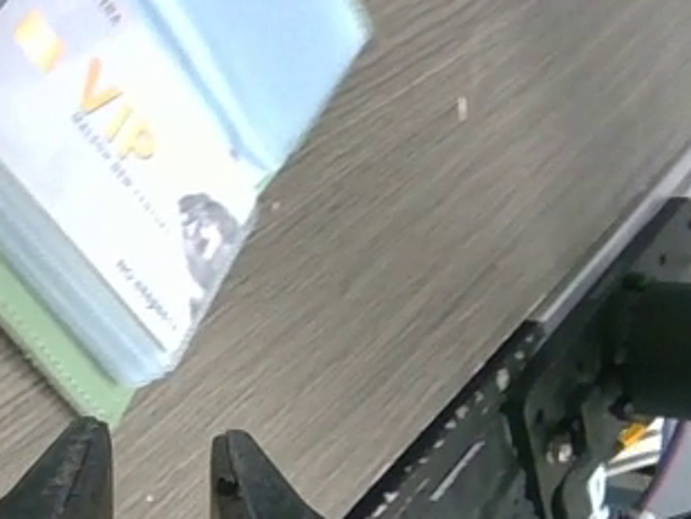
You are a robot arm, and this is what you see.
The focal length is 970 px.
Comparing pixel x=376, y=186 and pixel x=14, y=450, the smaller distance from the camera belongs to pixel x=14, y=450.
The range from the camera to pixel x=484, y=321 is 15 inches.
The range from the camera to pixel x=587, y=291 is 18 inches.
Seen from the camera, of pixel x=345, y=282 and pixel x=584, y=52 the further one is pixel x=584, y=52.
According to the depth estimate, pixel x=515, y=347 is 16 inches from the camera.
